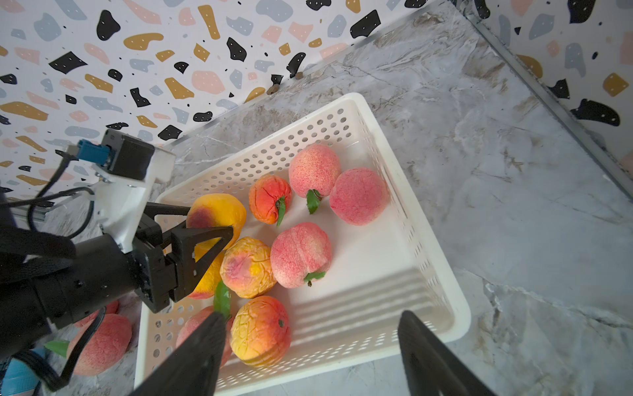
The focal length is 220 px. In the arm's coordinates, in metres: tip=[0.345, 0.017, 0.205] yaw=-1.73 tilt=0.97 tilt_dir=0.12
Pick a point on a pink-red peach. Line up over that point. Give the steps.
Pink-red peach: at (302, 246)
Where the gripper would land: (375, 318)
Offset right in the image ~ -0.062 m
Offset up in the image ~ 0.066 m
Image right, in the arm's axes = (cos(yaw), sin(yaw)) = (cos(-1.73), sin(-1.73)) = (-0.159, -0.987)
Image up, in the arm's axes = (-sin(yaw), cos(yaw)) = (0.987, -0.159)
Move = offset right * image right + offset up * image up = -0.062 * (-0.159, -0.987) + 0.066 * (0.987, -0.159) = (0.075, 0.051) m
Goal = tip + move = (0.345, 0.017) + (0.075, 0.051) = (0.420, 0.068) m
Length of the move = sqrt(0.075**2 + 0.051**2) = 0.091 m
Lined up already (within 0.02 m)? 0.091 >= 0.02, so no
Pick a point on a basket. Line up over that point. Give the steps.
Basket: at (390, 274)
Where the gripper would land: (375, 318)
Offset right in the image ~ 0.022 m
Offset up in the image ~ 0.044 m
Image right, in the arm's axes = (cos(yaw), sin(yaw)) = (cos(-1.73), sin(-1.73)) = (-0.159, -0.987)
Image up, in the arm's axes = (-sin(yaw), cos(yaw)) = (0.987, -0.159)
Move = offset right * image right + offset up * image up = 0.022 * (-0.159, -0.987) + 0.044 * (0.987, -0.159) = (0.040, -0.029) m
Goal = tip + move = (0.345, 0.017) + (0.040, -0.029) = (0.385, -0.012) m
Length of the move = sqrt(0.040**2 + (-0.029)**2) = 0.049 m
Lined up already (within 0.02 m)? 0.049 >= 0.02, so no
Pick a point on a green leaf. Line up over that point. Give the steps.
Green leaf: at (313, 197)
Where the gripper would land: (375, 318)
Offset right in the image ~ -0.061 m
Offset up in the image ~ 0.136 m
Image right, in the arm's axes = (cos(yaw), sin(yaw)) = (cos(-1.73), sin(-1.73)) = (-0.159, -0.987)
Image up, in the arm's axes = (-sin(yaw), cos(yaw)) = (0.987, -0.159)
Move = offset right * image right + offset up * image up = -0.061 * (-0.159, -0.987) + 0.136 * (0.987, -0.159) = (0.144, 0.039) m
Goal = tip + move = (0.345, 0.017) + (0.144, 0.039) = (0.489, 0.056) m
Length of the move = sqrt(0.144**2 + 0.039**2) = 0.149 m
Lined up already (within 0.02 m)? 0.149 >= 0.02, so no
